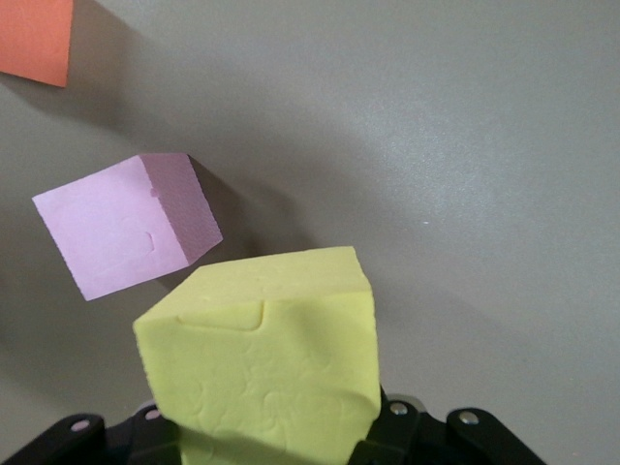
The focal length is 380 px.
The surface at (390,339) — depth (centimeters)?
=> 24.7 centimeters
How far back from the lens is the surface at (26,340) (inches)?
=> 10.7 inches
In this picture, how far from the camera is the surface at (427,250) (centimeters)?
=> 23.2 centimeters
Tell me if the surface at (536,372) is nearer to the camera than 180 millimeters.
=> no
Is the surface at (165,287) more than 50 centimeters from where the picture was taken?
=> no
